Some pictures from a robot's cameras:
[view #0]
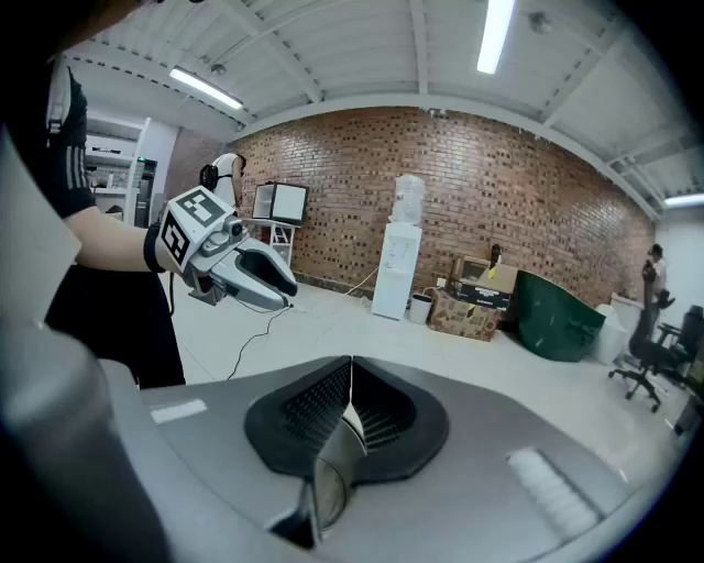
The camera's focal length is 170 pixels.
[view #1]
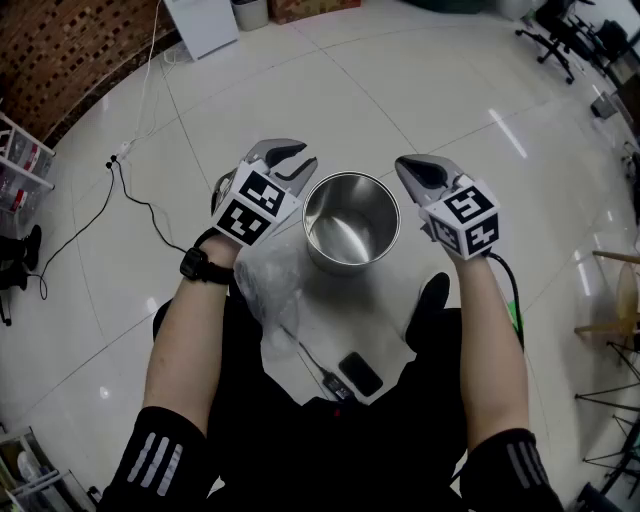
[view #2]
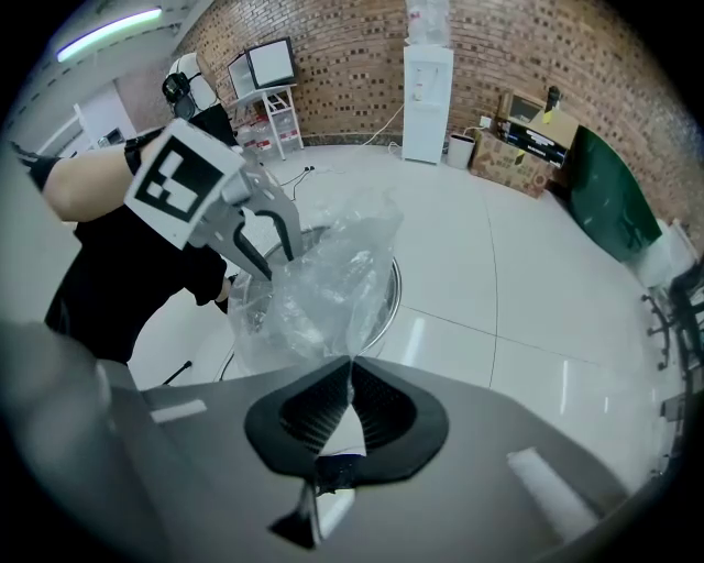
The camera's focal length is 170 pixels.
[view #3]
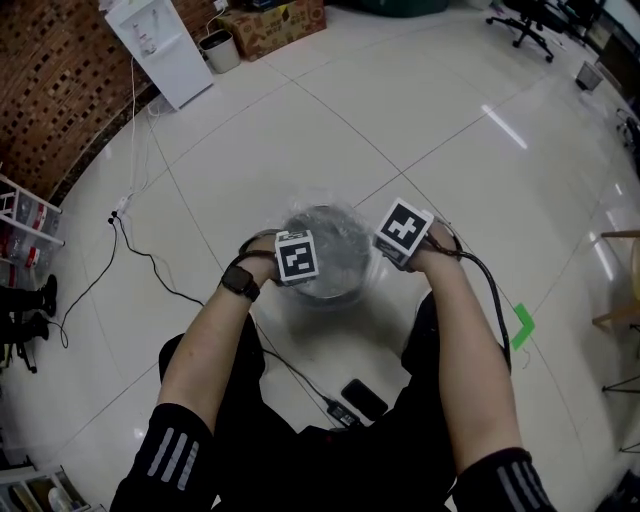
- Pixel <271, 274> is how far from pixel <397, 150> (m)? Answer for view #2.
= 1.68
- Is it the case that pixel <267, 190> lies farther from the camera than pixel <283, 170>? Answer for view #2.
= No.
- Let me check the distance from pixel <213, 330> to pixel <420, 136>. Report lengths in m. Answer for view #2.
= 1.64
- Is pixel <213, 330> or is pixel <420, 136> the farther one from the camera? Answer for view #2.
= pixel <420, 136>
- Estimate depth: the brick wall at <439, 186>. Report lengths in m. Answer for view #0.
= 1.52
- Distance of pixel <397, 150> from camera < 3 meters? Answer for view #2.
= Yes.
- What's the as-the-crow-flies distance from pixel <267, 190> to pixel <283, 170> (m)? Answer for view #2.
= 1.52
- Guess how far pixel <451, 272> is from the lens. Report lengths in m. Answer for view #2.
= 0.56
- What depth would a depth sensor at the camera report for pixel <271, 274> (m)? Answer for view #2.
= 0.21
